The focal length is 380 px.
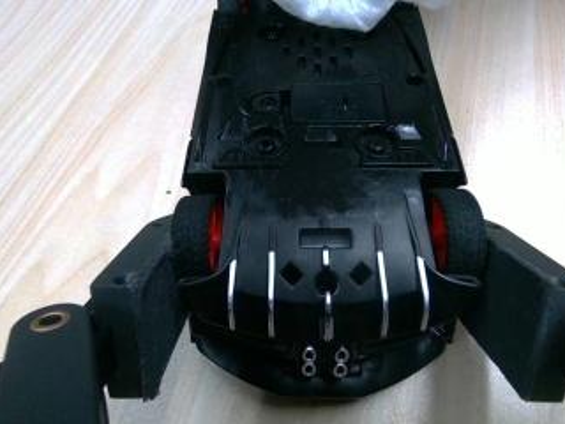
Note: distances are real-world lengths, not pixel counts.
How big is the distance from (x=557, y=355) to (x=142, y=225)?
0.390ft

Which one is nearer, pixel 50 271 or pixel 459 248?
pixel 459 248

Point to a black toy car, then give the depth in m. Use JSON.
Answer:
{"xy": [322, 159], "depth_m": 0.084}

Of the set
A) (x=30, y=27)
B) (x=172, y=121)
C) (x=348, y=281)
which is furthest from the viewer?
(x=30, y=27)

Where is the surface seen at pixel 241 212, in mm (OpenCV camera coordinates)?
(-8, 0, 78)

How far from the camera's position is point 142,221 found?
13.3 cm

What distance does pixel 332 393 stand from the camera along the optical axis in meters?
0.08

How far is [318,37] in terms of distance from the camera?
10.6 centimetres

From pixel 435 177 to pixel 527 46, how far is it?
0.339 feet

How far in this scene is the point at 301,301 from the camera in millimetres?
69

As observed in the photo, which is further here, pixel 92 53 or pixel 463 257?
pixel 92 53

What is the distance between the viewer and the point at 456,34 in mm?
154

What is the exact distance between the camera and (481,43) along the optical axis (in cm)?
14.9

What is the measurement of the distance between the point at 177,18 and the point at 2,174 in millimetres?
106

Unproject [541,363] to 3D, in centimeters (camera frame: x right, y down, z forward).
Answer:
(4.4, 2.5, 6.4)

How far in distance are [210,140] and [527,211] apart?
0.310 ft

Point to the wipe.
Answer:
(336, 9)

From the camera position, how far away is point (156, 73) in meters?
0.17

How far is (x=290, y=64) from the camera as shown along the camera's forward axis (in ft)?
0.33
